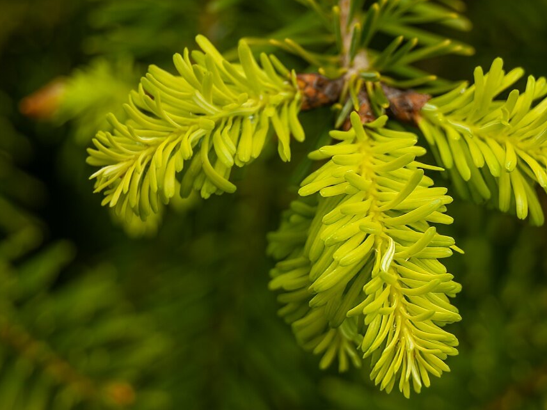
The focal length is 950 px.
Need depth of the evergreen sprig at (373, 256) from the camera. roughly 16.7 cm
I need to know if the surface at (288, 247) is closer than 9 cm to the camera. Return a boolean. false
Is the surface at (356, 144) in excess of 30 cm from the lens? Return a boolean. false
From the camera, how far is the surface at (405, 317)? roughly 16.5 cm
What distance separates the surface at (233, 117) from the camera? roughly 17.9 cm
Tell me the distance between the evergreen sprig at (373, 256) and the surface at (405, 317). roughly 1.2 cm
